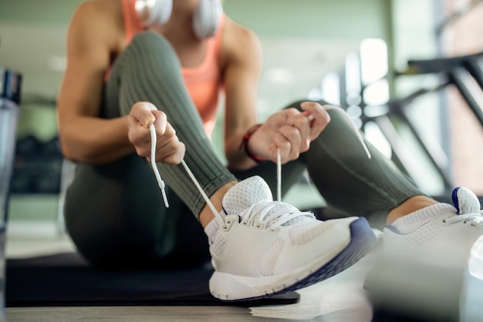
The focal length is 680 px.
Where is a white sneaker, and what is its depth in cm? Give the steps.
Pixel: (276, 245)
Edge pixels: (210, 246), (373, 243)
Span in the image = √((373 − 210)² + (246 − 243)²) = 163 px
Real span ≈ 24.9 cm
Distance = focal length × real span ÷ span in the image = 680 × 24.9 ÷ 163 = 103.9 cm
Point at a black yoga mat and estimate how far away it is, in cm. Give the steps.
Pixel: (112, 286)
Edge pixels: (8, 279), (297, 297)
Span in the image = √((297 − 8)² + (297 − 279)²) = 290 px
Real span ≈ 58.6 cm
Distance = focal length × real span ÷ span in the image = 680 × 58.6 ÷ 290 = 137.4 cm
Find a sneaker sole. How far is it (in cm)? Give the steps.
Pixel: (312, 278)
Edge pixels: (217, 298), (375, 241)
Span in the image = √((375 − 217)² + (298 − 241)²) = 168 px
Real span ≈ 23.8 cm
Distance = focal length × real span ÷ span in the image = 680 × 23.8 ÷ 168 = 96.3 cm
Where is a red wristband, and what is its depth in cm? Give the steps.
Pixel: (246, 144)
Edge pixels: (249, 128), (254, 161)
Span in the image = √((254 − 249)² + (161 − 128)²) = 33 px
Real span ≈ 6.6 cm
Distance = focal length × real span ÷ span in the image = 680 × 6.6 ÷ 33 = 136.0 cm
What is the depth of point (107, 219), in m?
1.47
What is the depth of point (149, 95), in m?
1.20
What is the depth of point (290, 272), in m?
0.98
